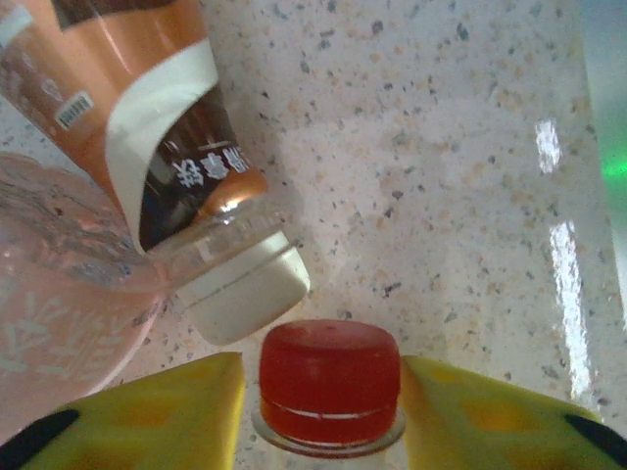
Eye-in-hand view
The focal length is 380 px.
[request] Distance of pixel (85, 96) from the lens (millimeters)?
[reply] 80 mm.
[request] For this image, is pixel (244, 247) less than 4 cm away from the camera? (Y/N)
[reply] N.
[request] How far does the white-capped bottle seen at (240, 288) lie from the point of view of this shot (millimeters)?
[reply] 89 mm.
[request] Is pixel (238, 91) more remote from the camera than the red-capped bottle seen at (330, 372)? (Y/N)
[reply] Y.
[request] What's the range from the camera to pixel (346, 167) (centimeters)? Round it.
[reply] 11 cm.
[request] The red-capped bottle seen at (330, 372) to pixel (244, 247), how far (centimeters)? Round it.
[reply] 3 cm.
